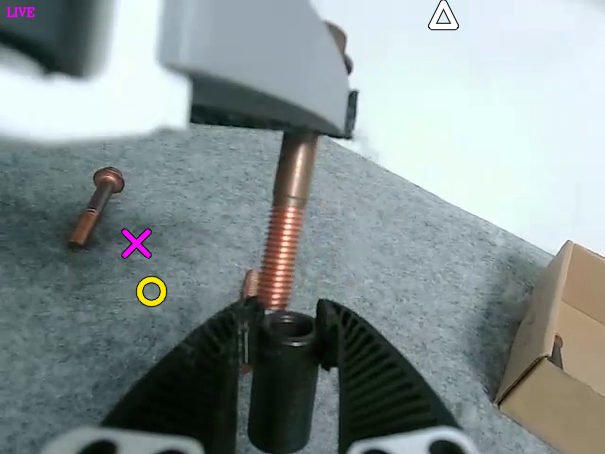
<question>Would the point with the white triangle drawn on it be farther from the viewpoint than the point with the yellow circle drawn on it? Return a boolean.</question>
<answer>True</answer>
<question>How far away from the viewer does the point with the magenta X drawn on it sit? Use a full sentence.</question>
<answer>The distance between the camera and the point with the magenta X drawn on it comes out to 27.5 cm.</answer>
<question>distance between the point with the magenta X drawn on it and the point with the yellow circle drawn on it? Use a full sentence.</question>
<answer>The 3D distance between the point with the magenta X drawn on it and the point with the yellow circle drawn on it comes to 4.4 cm.</answer>
